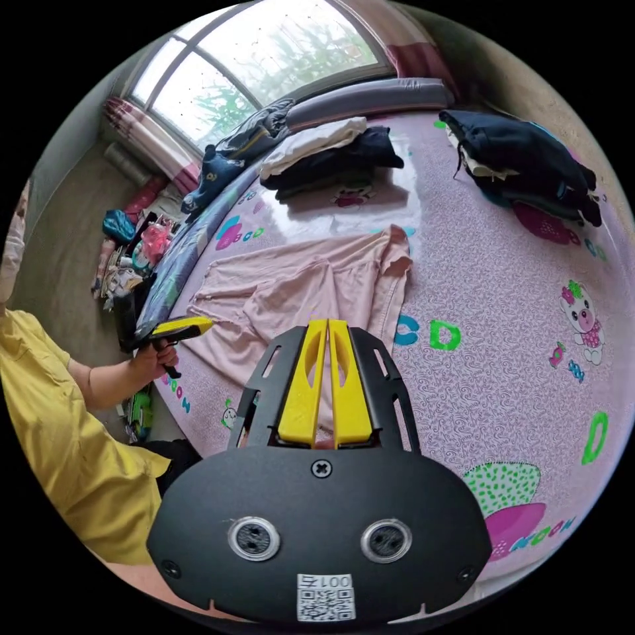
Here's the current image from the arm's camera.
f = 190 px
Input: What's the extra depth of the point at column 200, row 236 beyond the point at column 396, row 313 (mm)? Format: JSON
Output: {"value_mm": 419}
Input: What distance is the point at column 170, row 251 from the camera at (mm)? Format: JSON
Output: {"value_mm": 920}
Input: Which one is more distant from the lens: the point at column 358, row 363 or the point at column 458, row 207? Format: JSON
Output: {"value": "point at column 458, row 207"}
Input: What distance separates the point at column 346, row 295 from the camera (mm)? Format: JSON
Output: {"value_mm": 287}
